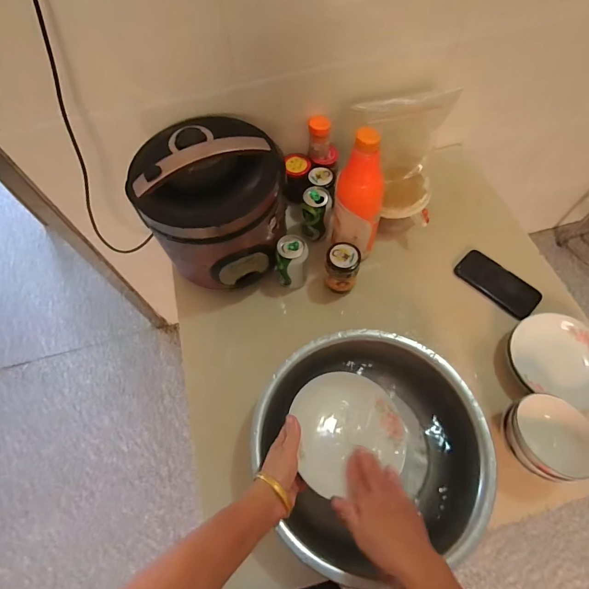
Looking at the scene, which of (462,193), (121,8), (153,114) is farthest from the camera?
(462,193)

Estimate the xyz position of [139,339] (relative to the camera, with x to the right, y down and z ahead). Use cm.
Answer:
(-56.9, 16.6, 129.6)

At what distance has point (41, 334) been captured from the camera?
1.319m

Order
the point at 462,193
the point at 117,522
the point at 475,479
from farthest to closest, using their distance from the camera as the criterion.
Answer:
the point at 117,522, the point at 462,193, the point at 475,479

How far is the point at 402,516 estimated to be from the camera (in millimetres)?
409

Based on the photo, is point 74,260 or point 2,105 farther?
point 74,260

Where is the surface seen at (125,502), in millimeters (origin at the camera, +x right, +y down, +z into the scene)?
(-503, 622, 1056)

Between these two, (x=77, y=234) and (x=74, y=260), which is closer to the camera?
(x=77, y=234)

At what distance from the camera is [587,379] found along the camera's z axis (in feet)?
1.992

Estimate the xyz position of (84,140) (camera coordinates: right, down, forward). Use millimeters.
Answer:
(-377, -278, 636)

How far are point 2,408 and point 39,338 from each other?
25.9cm

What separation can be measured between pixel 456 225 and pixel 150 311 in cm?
98.2

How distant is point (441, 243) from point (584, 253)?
974mm

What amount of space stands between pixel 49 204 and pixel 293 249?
54.5cm

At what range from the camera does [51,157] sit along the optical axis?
69.8 centimetres

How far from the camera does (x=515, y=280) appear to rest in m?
0.716

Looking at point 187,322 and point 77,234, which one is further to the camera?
point 77,234

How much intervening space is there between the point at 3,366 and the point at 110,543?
73.2 centimetres

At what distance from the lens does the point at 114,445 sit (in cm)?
113.3

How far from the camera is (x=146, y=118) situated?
0.688 m

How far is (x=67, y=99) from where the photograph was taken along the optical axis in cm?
57.6

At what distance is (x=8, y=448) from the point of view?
3.674 ft

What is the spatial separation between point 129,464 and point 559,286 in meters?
1.248
